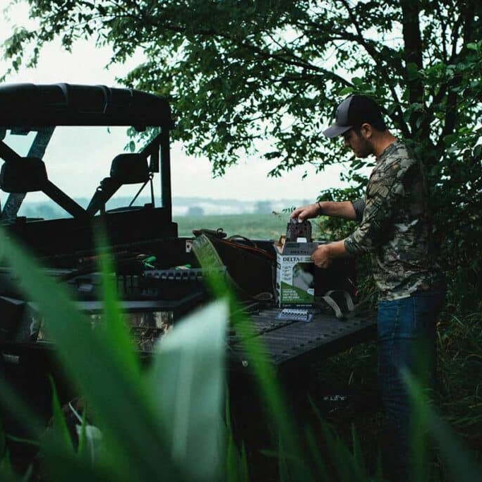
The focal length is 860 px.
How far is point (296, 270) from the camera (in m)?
4.78
